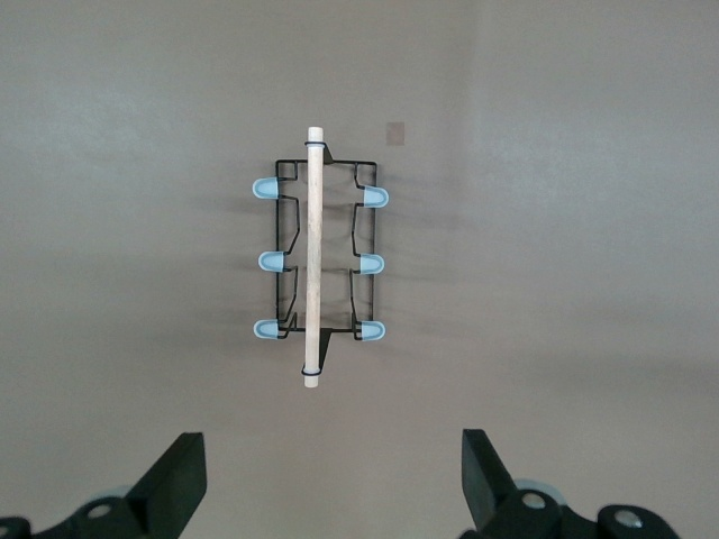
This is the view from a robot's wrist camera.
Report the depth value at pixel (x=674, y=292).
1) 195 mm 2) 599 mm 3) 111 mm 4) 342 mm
2
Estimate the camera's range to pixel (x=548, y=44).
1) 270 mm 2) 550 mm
2
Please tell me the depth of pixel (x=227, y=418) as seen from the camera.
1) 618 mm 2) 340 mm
1
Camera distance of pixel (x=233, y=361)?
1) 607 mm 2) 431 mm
1
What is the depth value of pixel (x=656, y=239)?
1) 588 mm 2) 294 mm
1
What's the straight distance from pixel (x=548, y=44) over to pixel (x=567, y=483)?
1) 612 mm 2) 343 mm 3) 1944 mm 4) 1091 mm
1
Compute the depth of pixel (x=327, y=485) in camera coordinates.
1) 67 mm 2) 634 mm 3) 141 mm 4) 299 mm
2
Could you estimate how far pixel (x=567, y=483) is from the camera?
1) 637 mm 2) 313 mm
1
